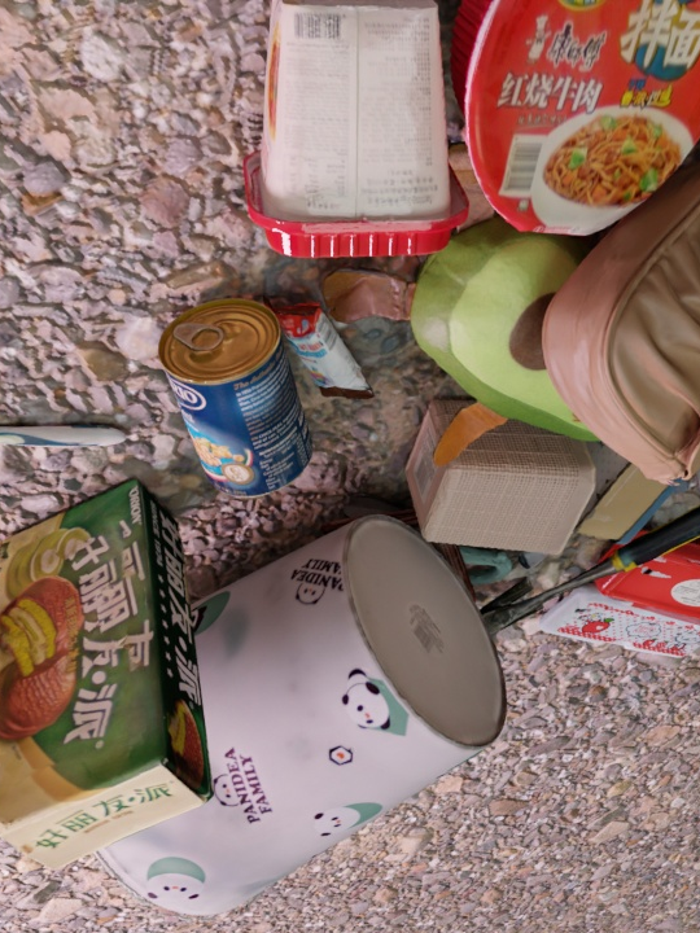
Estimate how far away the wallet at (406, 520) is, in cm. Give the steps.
Opposite edges: (321, 526), (475, 594)
Actual size ≈ 13.4 cm
Apparent size = √((475 − 321)² + (594 − 526)²) = 168 px
Focal length ≈ 1190 px
Distance from the camera = focal length × actual size / apparent size = 1190 × 13.4 / 168 = 94.9 cm
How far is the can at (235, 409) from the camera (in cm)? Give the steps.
Opposite edges: (206, 304), (276, 490)
Actual size ≈ 12.8 cm
Apparent size = √((276 − 206)² + (490 − 304)²) = 199 px
Distance from the camera = focal length × actual size / apparent size = 1190 × 12.8 / 199 = 76.5 cm
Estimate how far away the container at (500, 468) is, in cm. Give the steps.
Opposite edges: (405, 476), (596, 476)
Actual size ≈ 14.1 cm
Apparent size = 596 − 405 = 191 px
Distance from the camera = focal length × actual size / apparent size = 1190 × 14.1 / 191 = 87.8 cm
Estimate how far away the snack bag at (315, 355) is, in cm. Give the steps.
Opposite edges: (269, 304), (373, 395)
Actual size ≈ 9.1 cm
Apparent size = √((373 − 269)² + (395 − 304)²) = 138 px
Distance from the camera = focal length × actual size / apparent size = 1190 × 9.1 / 138 = 78.5 cm
